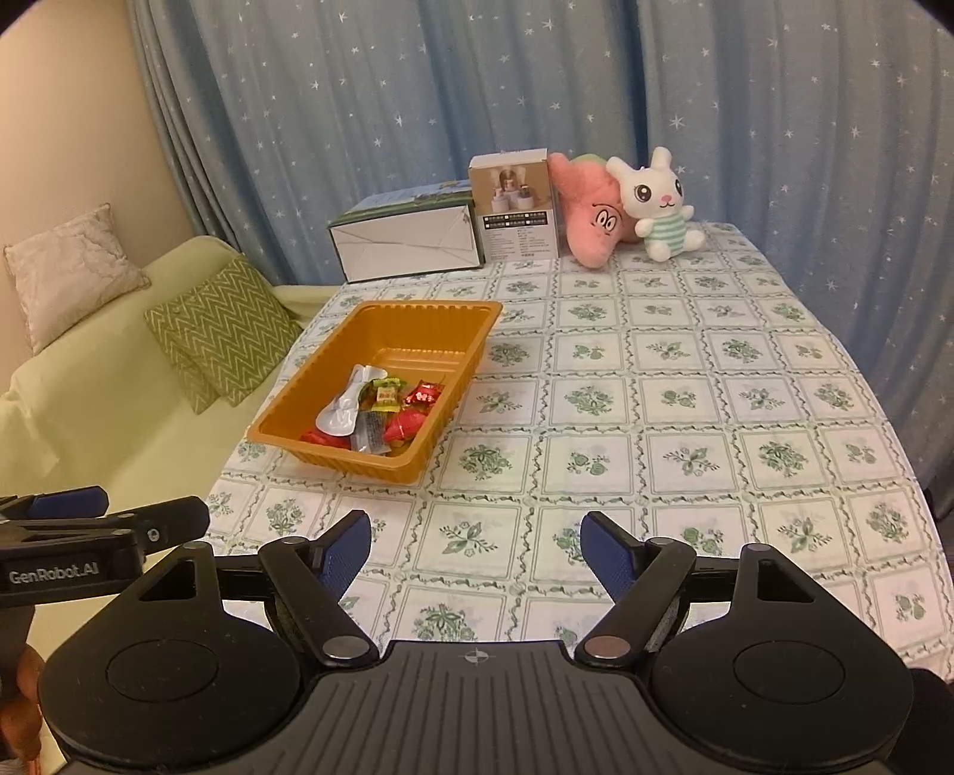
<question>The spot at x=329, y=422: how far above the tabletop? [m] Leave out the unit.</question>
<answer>0.036</answer>
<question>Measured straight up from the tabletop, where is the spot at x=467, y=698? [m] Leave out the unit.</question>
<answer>0.273</answer>
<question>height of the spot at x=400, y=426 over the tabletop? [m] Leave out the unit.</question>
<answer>0.038</answer>
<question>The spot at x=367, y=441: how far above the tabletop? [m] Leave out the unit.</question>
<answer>0.023</answer>
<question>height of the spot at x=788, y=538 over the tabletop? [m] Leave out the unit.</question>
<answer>0.000</answer>
